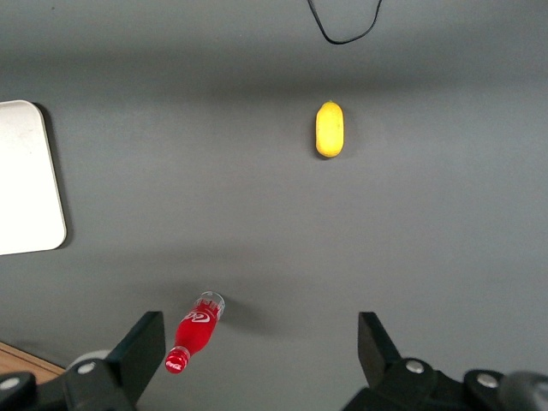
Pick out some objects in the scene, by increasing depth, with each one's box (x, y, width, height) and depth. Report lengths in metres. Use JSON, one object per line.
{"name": "red soda bottle", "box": [165, 291, 60, 82], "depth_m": 0.486}
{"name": "yellow oblong object", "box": [316, 101, 28, 57], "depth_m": 0.507}

